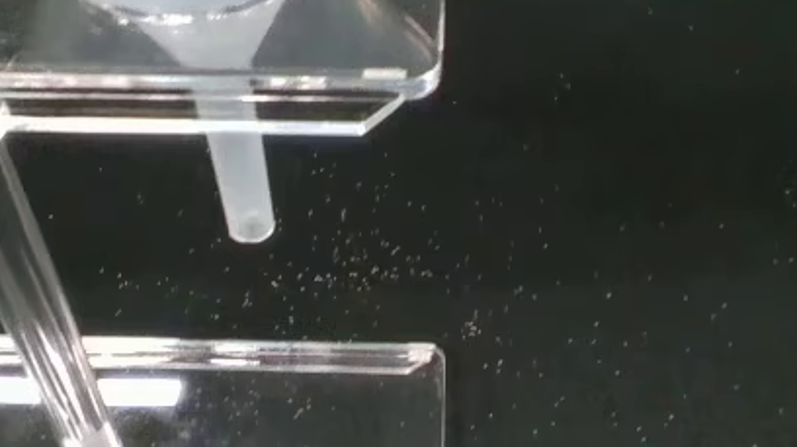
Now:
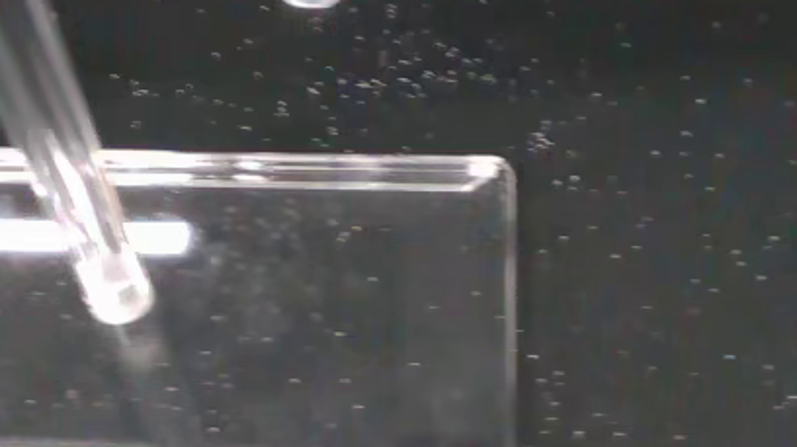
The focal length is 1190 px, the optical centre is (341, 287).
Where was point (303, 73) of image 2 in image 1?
[267, 268]
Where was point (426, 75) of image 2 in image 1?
[373, 271]
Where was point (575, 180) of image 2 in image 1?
[501, 364]
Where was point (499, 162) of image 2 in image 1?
[433, 349]
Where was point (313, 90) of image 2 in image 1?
[274, 283]
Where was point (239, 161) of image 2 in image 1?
[208, 347]
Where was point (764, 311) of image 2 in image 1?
out of view
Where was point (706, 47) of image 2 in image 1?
[615, 248]
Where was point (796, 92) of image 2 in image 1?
[692, 288]
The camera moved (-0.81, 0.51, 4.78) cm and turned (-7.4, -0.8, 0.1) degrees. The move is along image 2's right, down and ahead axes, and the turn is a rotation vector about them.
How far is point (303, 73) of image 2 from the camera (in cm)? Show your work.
Match in image 1: (267, 268)
Lens distortion: small
Corrected for the turn = (267, 268) rotated by (7.4, 0.8, -0.1) degrees = (283, 113)
Parallax in y = 113 - 73 = 40 px
Pixels from centre = 113 - 287 = -174 px
Depth = (focal length * move down - pixels from centre * move ahead) / parallax = (1190 * 0.51 - (-174) * 4.78) / 40 = (606.9 - (-831.72)) / 40 = 1438.62 / 40 = 36.0 cm
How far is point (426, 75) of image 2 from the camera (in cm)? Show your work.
Match in image 1: (373, 271)
Lens distortion: small
Corrected for the turn = (373, 271) rotated by (7.4, 0.8, -0.1) degrees = (390, 116)
Parallax in y = 116 - 75 = 41 px
Pixels from centre = 116 - 287 = -171 px
Depth = (focal length * move down - pixels from centre * move ahead) / parallax = (1190 * 0.51 - (-171) * 4.78) / 41 = (606.9 - (-817.38)) / 41 = 1424.28 / 41 = 34.7 cm
